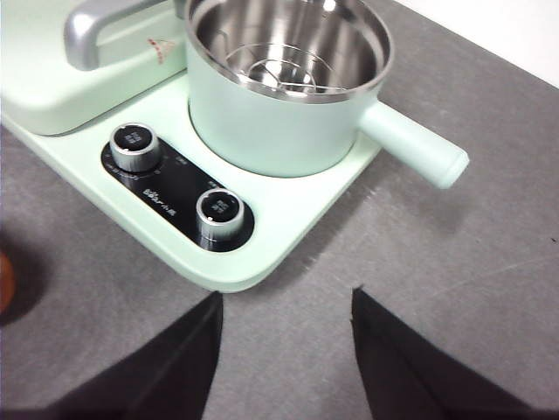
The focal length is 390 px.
1. Going 10 centimeters along the direction the fingers point: short of the bare steel rack at (x=278, y=71) still?
yes
2. What's the lateral misalignment of the bare steel rack at (x=278, y=71) relative to the jaws (cm)?
left: 0.8 centimeters
3. I'm the arm. In my wrist camera, how far is the bare steel rack at (x=278, y=71) above or below where I'm pointing (cm)?
up: 5.9 centimeters
